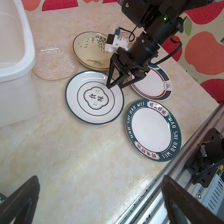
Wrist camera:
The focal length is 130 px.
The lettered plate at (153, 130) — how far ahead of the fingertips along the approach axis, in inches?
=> 10.0 inches
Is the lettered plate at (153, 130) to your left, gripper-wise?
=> no
